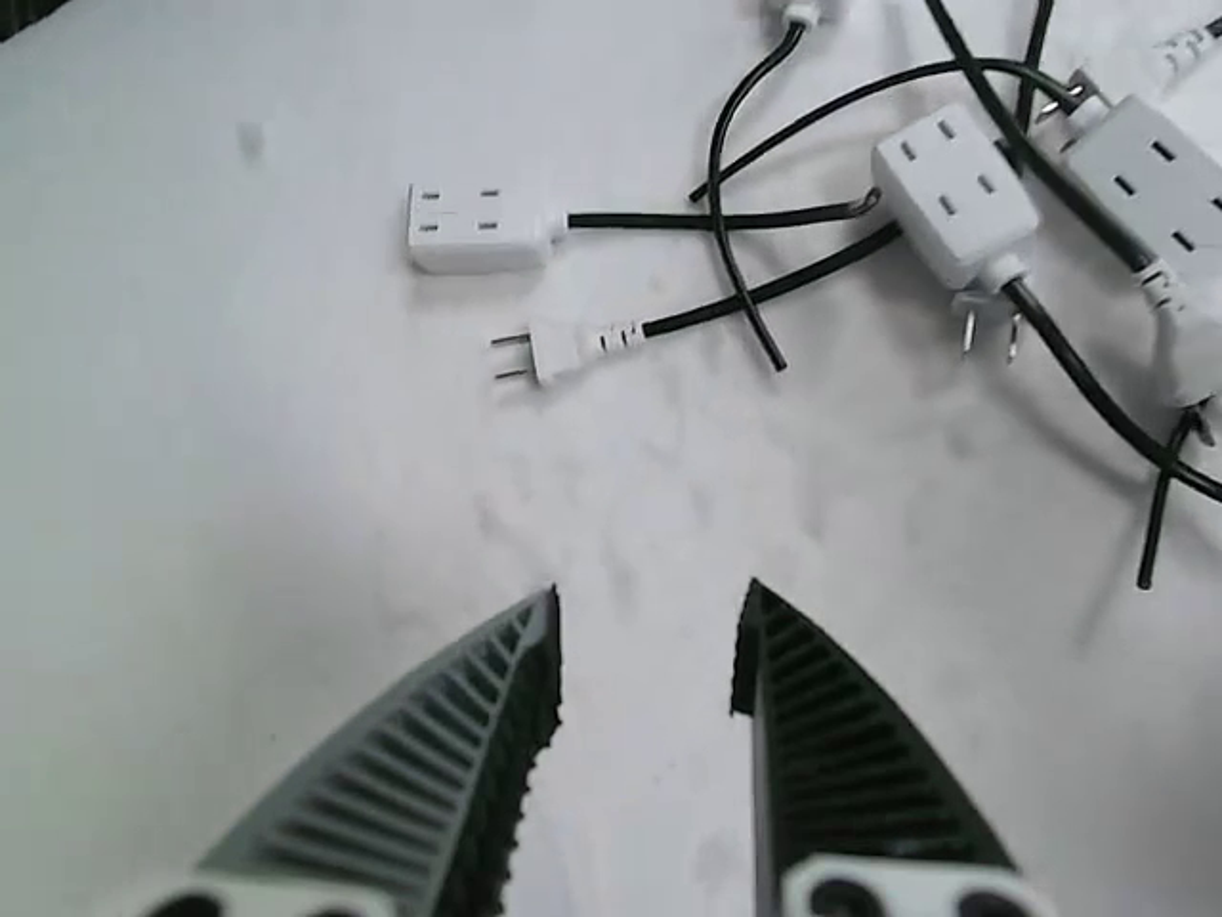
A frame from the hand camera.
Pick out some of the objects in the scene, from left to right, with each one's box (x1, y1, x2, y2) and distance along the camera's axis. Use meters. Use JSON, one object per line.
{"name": "white electrical plug", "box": [407, 183, 567, 275], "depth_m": 0.296}
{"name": "white electrical plug", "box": [491, 317, 647, 388], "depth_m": 0.292}
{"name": "black electrical cord", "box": [567, 189, 880, 231], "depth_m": 0.272}
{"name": "black electrical cord", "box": [642, 222, 901, 338], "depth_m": 0.273}
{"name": "black electrical cord", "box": [689, 57, 1077, 203], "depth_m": 0.256}
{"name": "black electrical cord", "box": [708, 23, 806, 373], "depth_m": 0.287}
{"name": "white electrical plug", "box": [873, 103, 1041, 359], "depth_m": 0.247}
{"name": "black electrical cord", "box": [1002, 279, 1222, 502], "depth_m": 0.243}
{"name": "black electrical cord", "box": [1016, 0, 1054, 132], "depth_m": 0.271}
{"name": "white electrical plug", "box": [1064, 97, 1222, 407], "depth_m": 0.237}
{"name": "white power strip", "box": [1064, 96, 1222, 283], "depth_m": 0.237}
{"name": "white electrical plug", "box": [1069, 27, 1218, 107], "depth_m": 0.257}
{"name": "black electrical cord", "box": [1138, 407, 1199, 590], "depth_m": 0.241}

